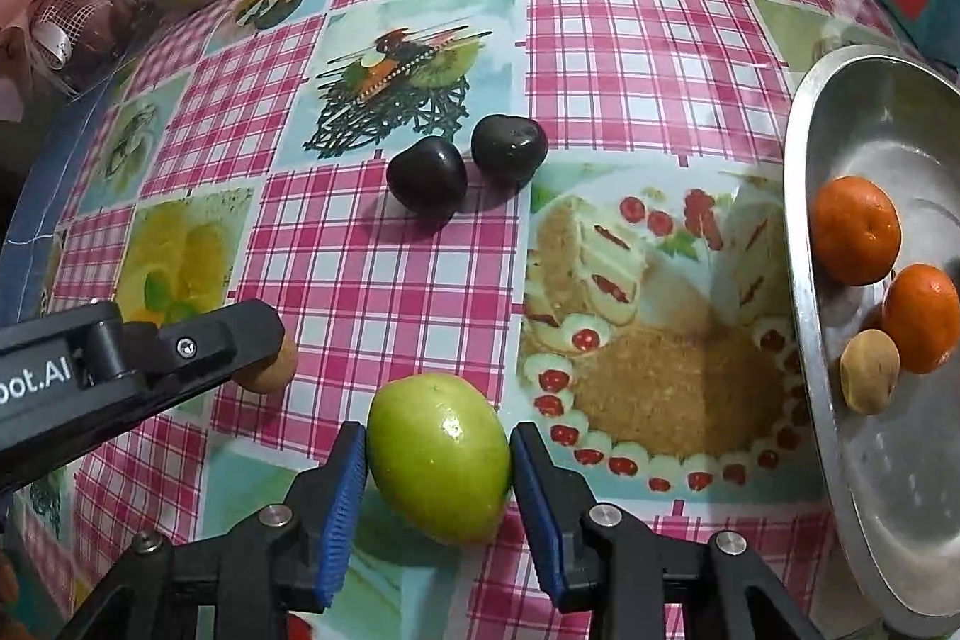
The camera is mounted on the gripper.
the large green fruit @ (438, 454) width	37 mm
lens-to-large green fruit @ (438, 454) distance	102 mm
